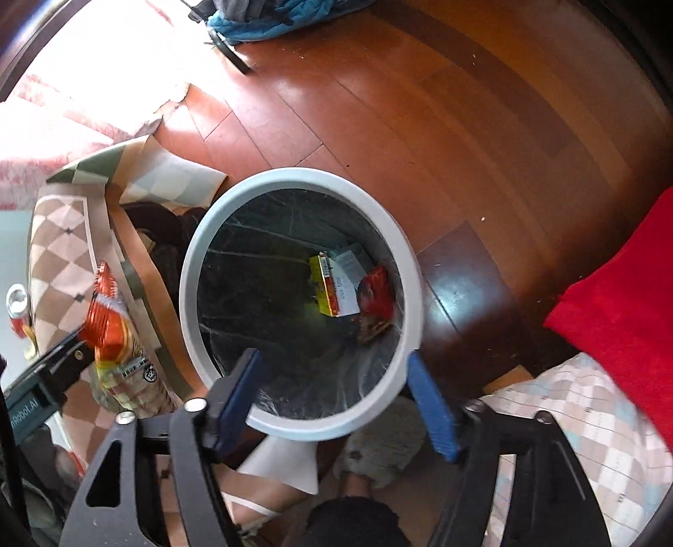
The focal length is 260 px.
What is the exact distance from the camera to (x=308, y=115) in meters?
0.49

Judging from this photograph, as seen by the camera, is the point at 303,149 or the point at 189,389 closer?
the point at 189,389

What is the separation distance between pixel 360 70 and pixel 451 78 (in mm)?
206

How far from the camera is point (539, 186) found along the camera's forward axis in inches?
13.60

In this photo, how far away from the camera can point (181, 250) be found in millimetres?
529

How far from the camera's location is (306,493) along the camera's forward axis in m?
0.24

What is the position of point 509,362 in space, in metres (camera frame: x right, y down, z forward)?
(0.322, 0.141, 0.383)

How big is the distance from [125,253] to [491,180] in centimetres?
63.3

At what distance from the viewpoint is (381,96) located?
17.02 inches

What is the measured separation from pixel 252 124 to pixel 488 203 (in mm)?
566

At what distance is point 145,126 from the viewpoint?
649 millimetres

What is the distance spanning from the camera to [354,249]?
38.9cm

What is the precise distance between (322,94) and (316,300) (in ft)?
1.52

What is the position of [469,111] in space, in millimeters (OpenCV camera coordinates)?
(268, -346, 377)

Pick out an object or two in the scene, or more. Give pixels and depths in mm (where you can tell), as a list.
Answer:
- orange bag (109, 319)
- red wrapper (374, 290): 372 mm
- bin (294, 174): 205 mm
- red cushion (622, 269)
- can (16, 301)

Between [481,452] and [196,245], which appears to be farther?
[196,245]

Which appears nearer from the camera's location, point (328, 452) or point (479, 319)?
point (479, 319)

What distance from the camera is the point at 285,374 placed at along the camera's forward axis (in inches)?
12.00
